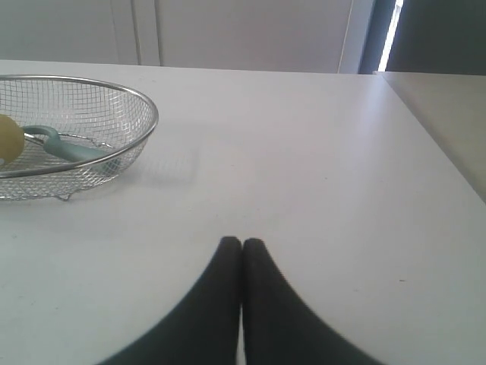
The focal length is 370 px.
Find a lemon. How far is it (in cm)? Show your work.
Pixel: (12, 142)
Edge pixels: (12, 119), (12, 161)
Size in pixels = 161 - 119 = 42 px
Actual size: about 4.5 cm
Depth = focal length * actual size / size in pixels = 370 * 4.5 / 42 = 39.6 cm
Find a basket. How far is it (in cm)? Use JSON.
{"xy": [110, 118], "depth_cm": 46.5}
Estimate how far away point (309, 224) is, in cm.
36.2
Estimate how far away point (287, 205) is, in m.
0.385
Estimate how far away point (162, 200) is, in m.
0.389
